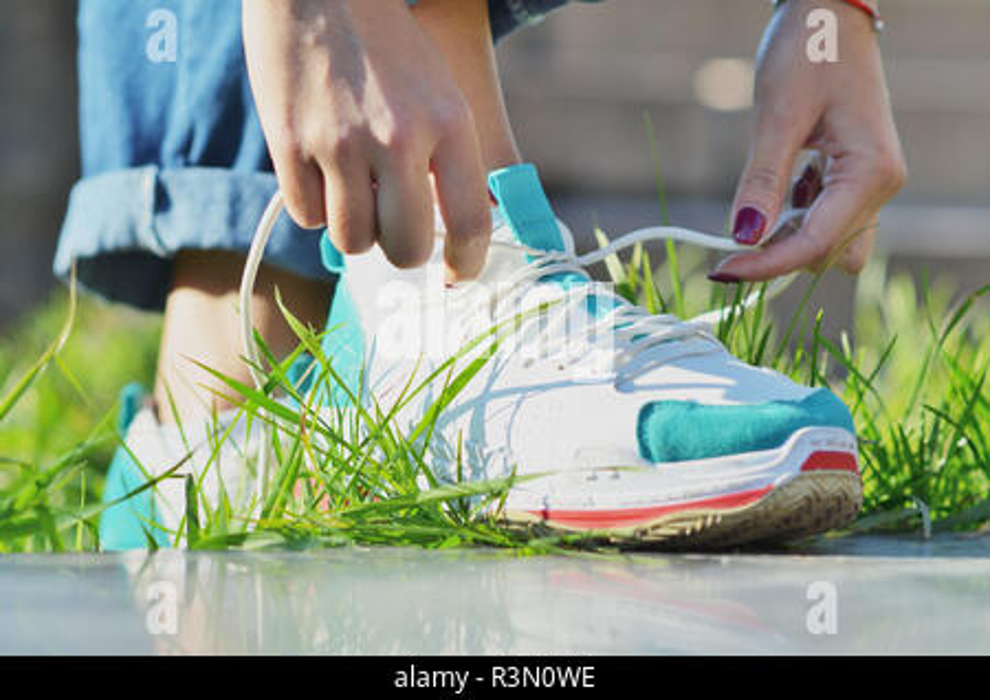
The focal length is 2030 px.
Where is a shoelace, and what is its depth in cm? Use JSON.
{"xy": [540, 267], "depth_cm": 79.8}
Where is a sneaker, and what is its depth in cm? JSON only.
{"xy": [592, 395], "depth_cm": 75.1}
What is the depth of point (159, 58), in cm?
92.8
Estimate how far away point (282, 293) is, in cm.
92.5
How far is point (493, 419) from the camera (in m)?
0.759
